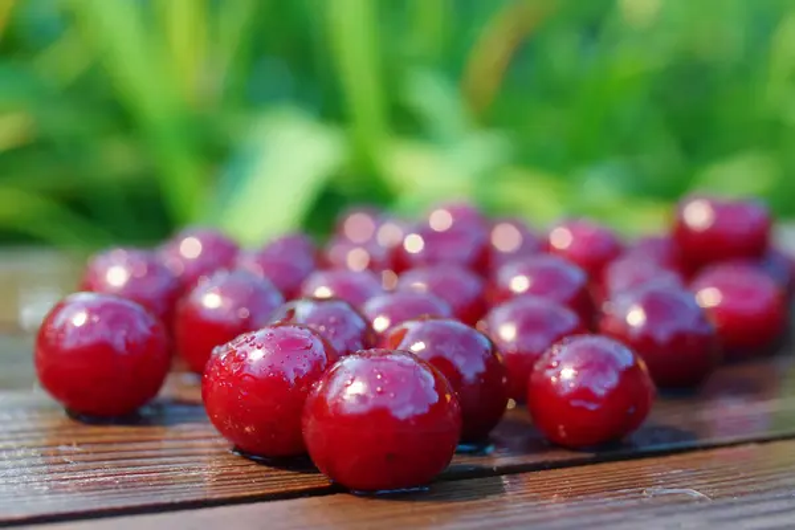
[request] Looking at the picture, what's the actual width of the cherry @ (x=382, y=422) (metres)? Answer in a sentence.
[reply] The width across the cherry @ (x=382, y=422) works out to 0.020 metres.
